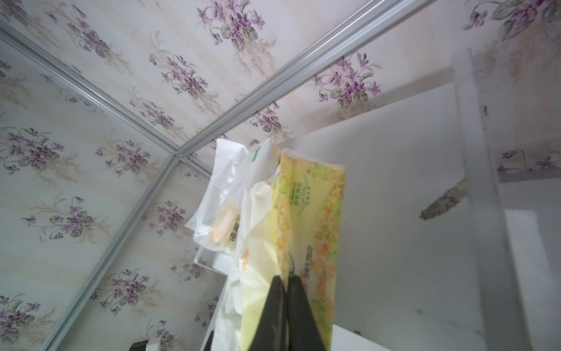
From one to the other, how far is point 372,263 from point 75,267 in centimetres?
77.7

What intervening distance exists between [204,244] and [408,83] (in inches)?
15.64

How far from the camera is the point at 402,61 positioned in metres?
0.317

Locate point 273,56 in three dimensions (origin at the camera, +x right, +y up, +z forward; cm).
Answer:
(-1.7, 20.9, 37.2)

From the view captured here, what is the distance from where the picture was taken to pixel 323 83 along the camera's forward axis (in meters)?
0.388

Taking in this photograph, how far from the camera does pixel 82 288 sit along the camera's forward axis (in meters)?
0.527

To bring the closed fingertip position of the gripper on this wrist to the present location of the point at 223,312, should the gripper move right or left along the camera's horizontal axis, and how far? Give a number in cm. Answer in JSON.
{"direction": "left", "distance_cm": 3.9}

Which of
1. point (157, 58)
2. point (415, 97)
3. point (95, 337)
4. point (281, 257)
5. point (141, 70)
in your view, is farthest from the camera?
point (95, 337)

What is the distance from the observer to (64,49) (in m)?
0.510

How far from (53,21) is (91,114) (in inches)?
8.80

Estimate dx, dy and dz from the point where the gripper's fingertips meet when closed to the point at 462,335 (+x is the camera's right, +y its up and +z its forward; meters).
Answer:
(0.087, -0.023, 0.001)

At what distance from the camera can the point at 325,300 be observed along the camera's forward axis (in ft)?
0.284

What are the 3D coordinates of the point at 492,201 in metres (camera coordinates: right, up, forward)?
(0.103, -0.012, 0.096)

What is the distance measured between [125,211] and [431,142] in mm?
801

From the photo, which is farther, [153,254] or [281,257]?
[153,254]

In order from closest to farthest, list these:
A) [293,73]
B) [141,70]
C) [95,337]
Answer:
[293,73], [141,70], [95,337]

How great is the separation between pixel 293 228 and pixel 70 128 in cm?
79.2

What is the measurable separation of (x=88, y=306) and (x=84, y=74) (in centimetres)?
61.6

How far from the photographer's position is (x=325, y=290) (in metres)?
0.088

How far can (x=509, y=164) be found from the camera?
39.0 cm

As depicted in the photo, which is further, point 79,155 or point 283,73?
point 79,155

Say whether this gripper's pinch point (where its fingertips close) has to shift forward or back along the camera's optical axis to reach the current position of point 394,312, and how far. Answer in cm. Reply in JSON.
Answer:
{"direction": "forward", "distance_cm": 2.3}

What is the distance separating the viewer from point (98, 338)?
22.06 inches

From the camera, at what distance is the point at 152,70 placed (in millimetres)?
486

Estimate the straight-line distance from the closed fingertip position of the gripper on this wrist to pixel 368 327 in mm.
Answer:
71

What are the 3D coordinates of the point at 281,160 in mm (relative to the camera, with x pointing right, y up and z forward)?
(0, 7, 104)

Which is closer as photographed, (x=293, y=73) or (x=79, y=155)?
(x=293, y=73)
